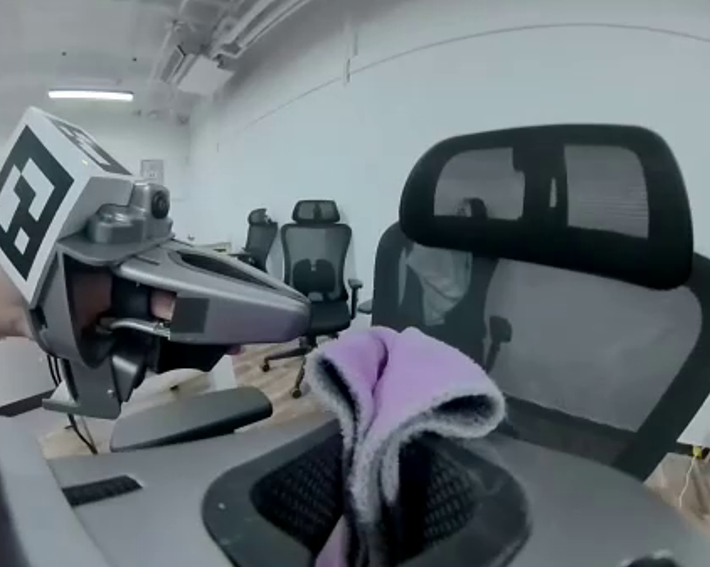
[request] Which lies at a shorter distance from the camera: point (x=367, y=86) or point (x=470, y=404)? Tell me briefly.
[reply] Going with point (x=470, y=404).
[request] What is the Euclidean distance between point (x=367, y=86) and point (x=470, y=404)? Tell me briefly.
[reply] Somewhere around 1.99 m.
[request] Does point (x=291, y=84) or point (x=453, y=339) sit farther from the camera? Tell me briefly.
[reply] Point (x=291, y=84) is the more distant one.
